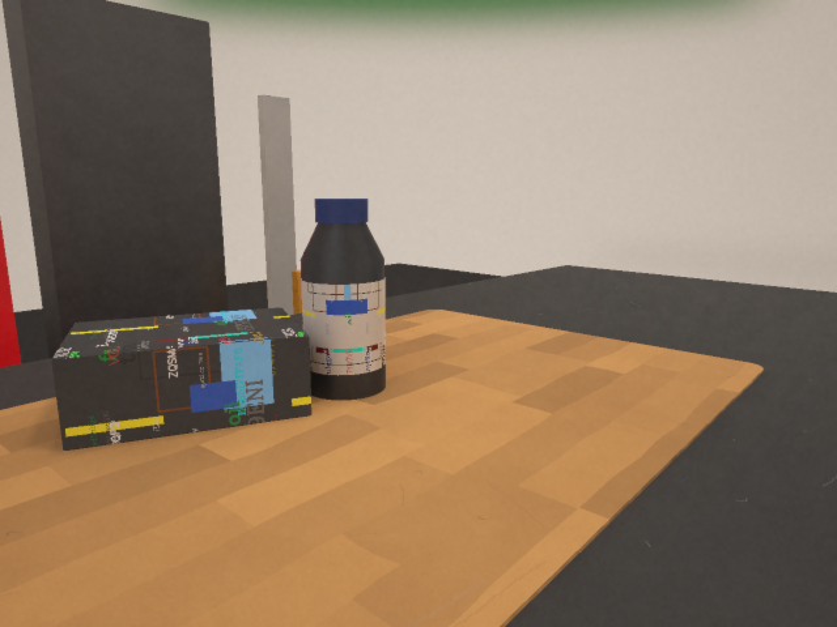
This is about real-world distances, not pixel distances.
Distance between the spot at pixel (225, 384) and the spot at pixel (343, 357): 0.067 meters
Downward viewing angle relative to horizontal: 12 degrees
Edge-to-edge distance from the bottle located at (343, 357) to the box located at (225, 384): 0.005 meters
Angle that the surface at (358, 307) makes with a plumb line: 0 degrees
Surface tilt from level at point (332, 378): 89 degrees
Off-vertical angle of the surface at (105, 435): 0 degrees
